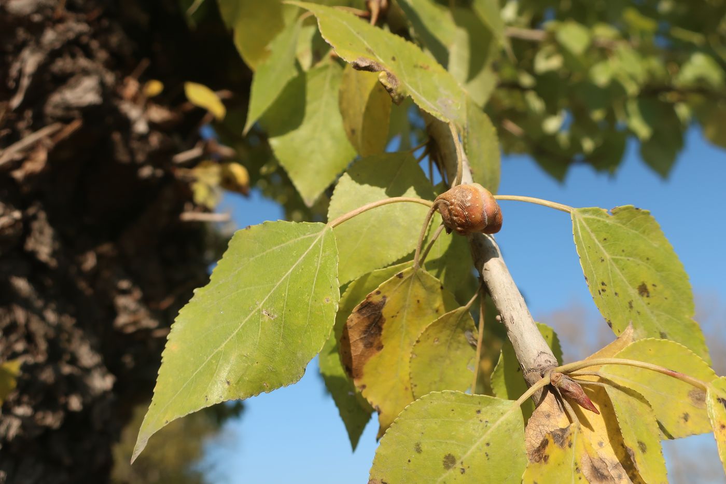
**Question:** Can u tell how long the green leaf near (248,322) is
**Answer:** approx. 2.7 inches

**Question:** Can you tell how far the green leaf near (248,322) is from the camera?
**Answer:** approx. 6.4 inches

**Question:** Give an estimate of the distance between the twig near (499,278) and the yellow leaf near (390,339).
**Answer:** approx. 1.3 inches

